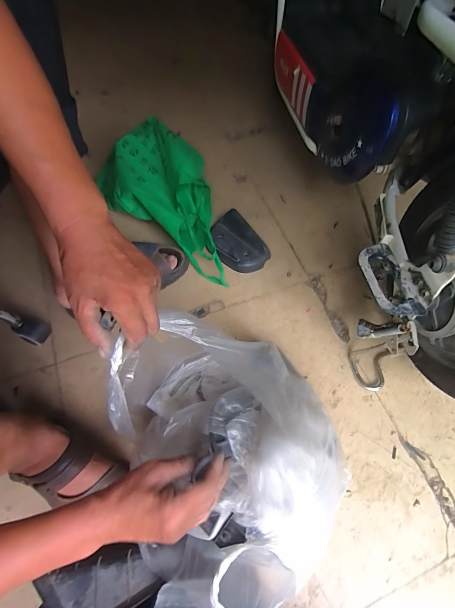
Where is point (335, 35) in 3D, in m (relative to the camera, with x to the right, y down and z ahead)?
(0.241, -0.562, 0.716)

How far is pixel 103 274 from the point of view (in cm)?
32.1

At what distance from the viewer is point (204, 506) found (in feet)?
1.076

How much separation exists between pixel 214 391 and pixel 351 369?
0.305 metres

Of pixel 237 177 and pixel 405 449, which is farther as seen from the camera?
pixel 237 177

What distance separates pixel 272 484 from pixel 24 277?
0.734 m

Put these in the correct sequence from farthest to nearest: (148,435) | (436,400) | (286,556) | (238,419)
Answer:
(436,400) → (148,435) → (238,419) → (286,556)

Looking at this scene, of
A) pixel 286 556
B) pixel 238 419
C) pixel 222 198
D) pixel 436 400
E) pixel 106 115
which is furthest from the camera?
pixel 106 115

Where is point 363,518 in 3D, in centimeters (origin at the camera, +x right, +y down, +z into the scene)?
(23.6, 37.5, 46.4)

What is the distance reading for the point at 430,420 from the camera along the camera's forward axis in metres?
0.552

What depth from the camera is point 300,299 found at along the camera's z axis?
28.21 inches

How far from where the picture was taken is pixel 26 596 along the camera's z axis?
17.63 inches

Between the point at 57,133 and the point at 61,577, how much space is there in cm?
52.8

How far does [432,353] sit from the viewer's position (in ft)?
1.674

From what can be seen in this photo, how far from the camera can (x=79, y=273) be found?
1.064 feet

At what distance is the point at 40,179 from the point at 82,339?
1.378 feet

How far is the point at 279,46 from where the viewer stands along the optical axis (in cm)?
76.4

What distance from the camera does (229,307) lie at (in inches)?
27.97

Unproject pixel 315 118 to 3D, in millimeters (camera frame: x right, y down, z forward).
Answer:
(185, -365, 660)

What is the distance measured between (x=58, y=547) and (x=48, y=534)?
17 millimetres

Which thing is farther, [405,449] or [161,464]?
[405,449]

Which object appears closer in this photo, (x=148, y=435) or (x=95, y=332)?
(x=95, y=332)

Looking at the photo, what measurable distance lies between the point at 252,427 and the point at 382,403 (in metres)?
0.338
